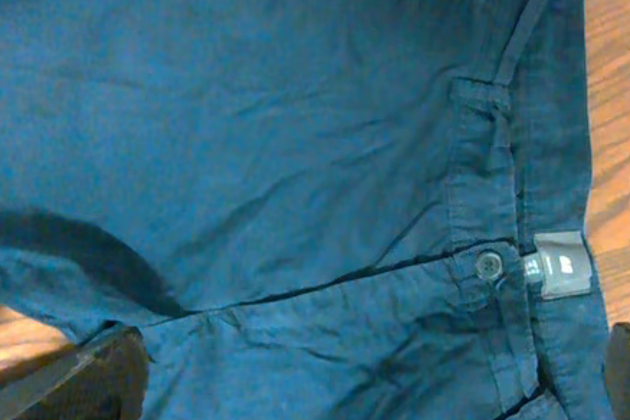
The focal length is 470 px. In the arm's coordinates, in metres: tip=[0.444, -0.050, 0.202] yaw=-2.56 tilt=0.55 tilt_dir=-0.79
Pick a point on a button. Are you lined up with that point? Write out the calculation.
Button: pixel (488, 265)
Where the gripper would land: (412, 281)
Gap right in the image ≈ 0.048 m
Gap up in the image ≈ 0.010 m
Image right, in the arm's axes = (cos(yaw), sin(yaw)) = (cos(-2.56), sin(-2.56)) = (-0.836, -0.549)
Image up, in the arm's axes = (-sin(yaw), cos(yaw)) = (0.549, -0.836)
Move = gap right * image right + gap up * image up = 0.048 * (-0.836, -0.549) + 0.010 * (0.549, -0.836) = (-0.035, -0.035) m
New position = tip + move = (0.444, -0.050) + (-0.035, -0.035) = (0.409, -0.085) m
Distance to move = sqrt((-0.035)^2 + (-0.035)^2) = 0.049 m
Lined up (within 0.02 m)? 0.049 >= 0.02, so no
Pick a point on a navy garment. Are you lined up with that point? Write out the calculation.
Navy garment: pixel (252, 122)
Where the gripper would land: (412, 281)
Gap right in the image ≈ -0.110 m
Gap up in the image ≈ 0.107 m
Image right, in the arm's axes = (cos(yaw), sin(yaw)) = (cos(-2.56), sin(-2.56)) = (-0.836, -0.549)
Image up, in the arm's axes = (-sin(yaw), cos(yaw)) = (0.549, -0.836)
Move = gap right * image right + gap up * image up = -0.110 * (-0.836, -0.549) + 0.107 * (0.549, -0.836) = (0.151, -0.029) m
New position = tip + move = (0.444, -0.050) + (0.151, -0.029) = (0.595, -0.079) m
Distance to move = sqrt(0.151^2 + (-0.029)^2) = 0.154 m
Lined up (within 0.02 m)? 0.154 >= 0.02, so no
